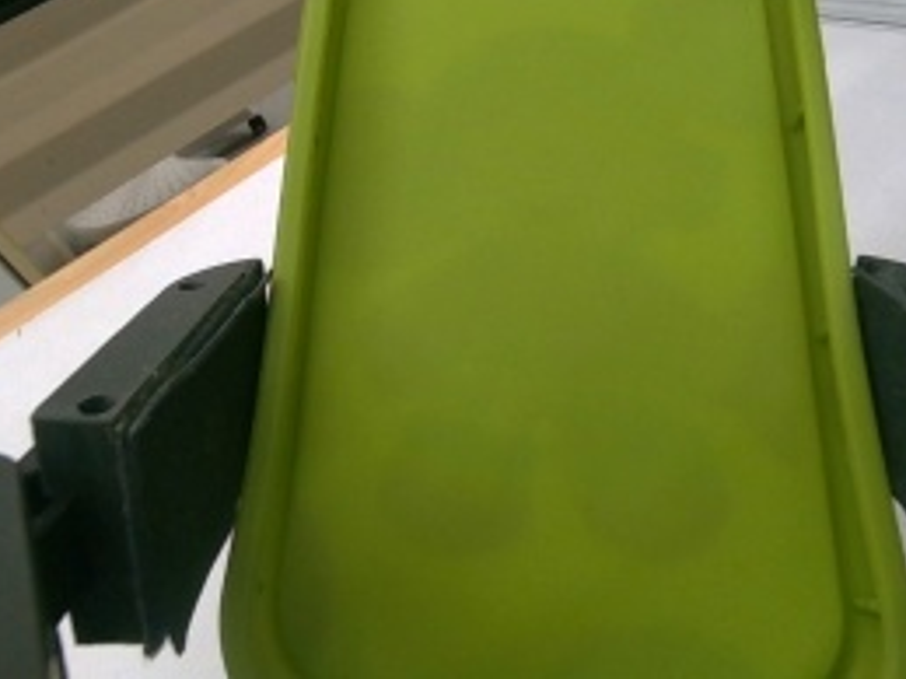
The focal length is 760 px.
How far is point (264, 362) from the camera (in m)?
0.09
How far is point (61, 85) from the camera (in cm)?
127.3
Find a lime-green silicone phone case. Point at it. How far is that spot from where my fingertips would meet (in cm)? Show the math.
Where the fingertips would meet: at (541, 309), depth ≈ 11.4 cm
Lime-green silicone phone case: at (564, 495), depth ≈ 8.5 cm
Forward = object depth - fingertip depth = 8.5 - 11.4 = -2.9 cm
Right of the fingertips ≈ 0.0 cm
Down from the fingertips ≈ 1.9 cm
Total distance = √(forward² + right² + down²) = √((-2.9)² + 0.0² + 1.9²) = 3.5 cm
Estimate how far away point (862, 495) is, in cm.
8.0
